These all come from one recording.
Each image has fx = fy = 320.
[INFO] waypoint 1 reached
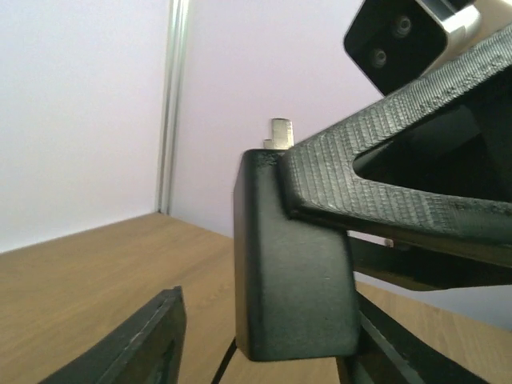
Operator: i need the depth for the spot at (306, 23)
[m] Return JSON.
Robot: {"answer_m": 0.549}
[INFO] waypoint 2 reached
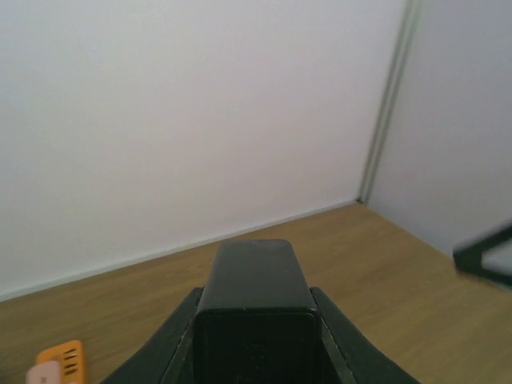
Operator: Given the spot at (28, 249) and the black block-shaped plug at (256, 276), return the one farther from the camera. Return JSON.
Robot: {"answer": "spot at (28, 249)"}
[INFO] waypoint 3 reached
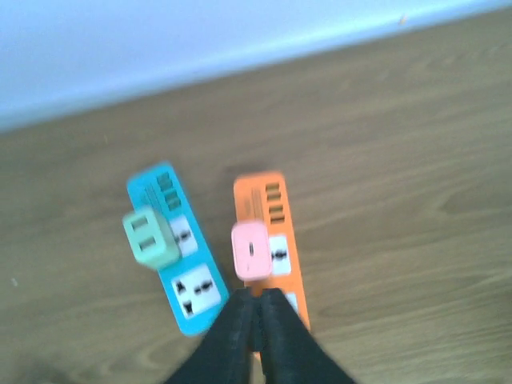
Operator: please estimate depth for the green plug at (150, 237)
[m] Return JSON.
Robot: {"answer_m": 0.239}
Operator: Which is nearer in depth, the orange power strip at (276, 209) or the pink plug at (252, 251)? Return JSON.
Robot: {"answer": "pink plug"}
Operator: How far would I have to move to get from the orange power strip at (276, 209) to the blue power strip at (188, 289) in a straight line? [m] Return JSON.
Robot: {"answer_m": 0.103}
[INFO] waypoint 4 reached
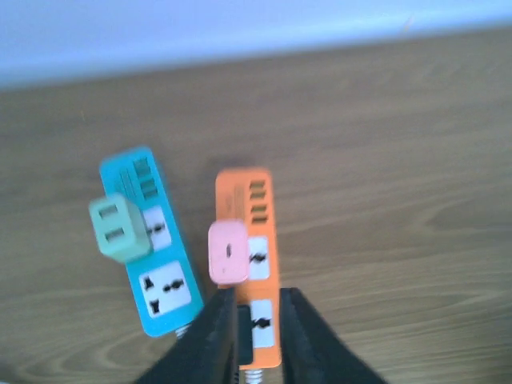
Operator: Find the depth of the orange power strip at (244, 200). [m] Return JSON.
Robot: {"answer_m": 0.269}
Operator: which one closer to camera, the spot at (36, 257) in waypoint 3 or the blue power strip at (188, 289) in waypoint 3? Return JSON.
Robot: {"answer": "blue power strip at (188, 289) in waypoint 3"}
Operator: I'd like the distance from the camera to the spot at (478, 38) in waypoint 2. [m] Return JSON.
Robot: {"answer_m": 0.605}
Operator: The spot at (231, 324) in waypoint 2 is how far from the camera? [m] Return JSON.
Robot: {"answer_m": 0.069}
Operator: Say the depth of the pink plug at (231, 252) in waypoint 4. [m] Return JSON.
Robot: {"answer_m": 0.214}
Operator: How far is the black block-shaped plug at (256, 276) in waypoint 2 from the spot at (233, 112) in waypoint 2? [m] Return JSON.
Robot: {"answer_m": 0.537}
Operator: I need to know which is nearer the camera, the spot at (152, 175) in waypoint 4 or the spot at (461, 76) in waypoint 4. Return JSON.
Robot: {"answer": "spot at (152, 175) in waypoint 4"}
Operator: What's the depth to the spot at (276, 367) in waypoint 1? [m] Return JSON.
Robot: {"answer_m": 0.314}
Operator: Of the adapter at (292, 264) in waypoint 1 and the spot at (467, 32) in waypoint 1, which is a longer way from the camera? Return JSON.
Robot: {"answer": "spot at (467, 32) in waypoint 1"}
